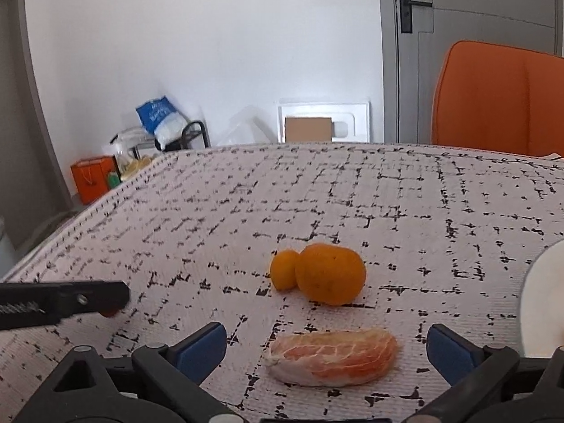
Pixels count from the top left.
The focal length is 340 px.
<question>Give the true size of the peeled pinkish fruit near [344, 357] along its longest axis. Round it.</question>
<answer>roughly 3 inches</answer>
